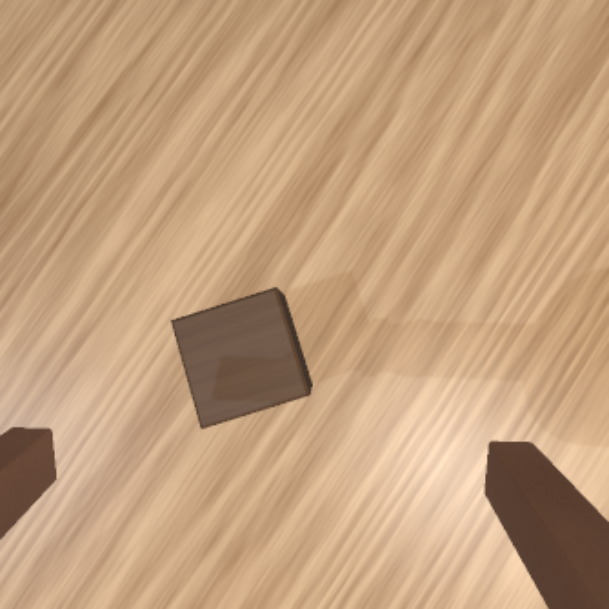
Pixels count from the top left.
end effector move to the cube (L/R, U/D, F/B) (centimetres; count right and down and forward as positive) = -1.2, -0.6, 4.7
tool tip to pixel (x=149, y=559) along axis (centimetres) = 5.9
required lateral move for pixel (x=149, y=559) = left
